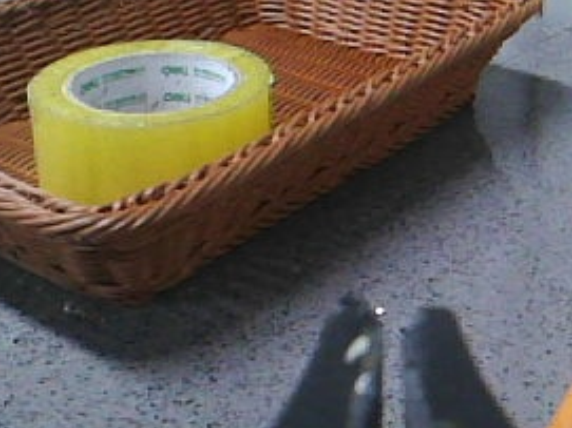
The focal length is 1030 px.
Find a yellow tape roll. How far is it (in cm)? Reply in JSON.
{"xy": [144, 91], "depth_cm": 51.2}
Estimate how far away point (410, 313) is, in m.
0.423
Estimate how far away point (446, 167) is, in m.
0.538
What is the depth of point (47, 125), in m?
0.451
